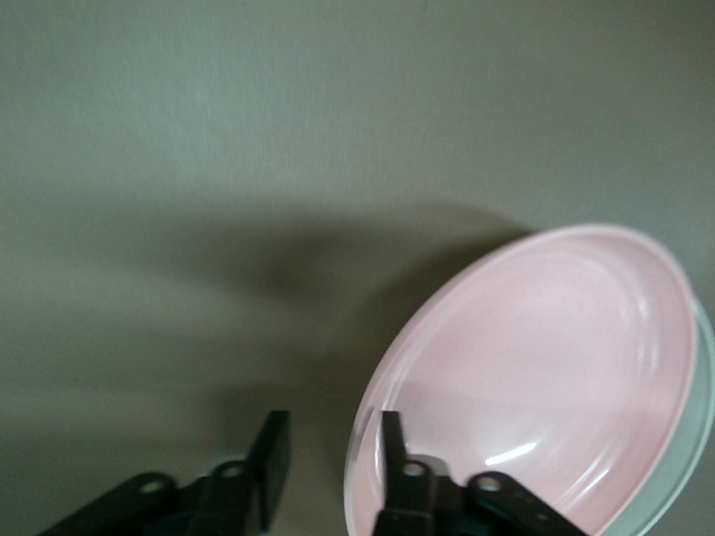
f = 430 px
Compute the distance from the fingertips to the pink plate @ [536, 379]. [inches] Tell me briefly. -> 4.8 inches.
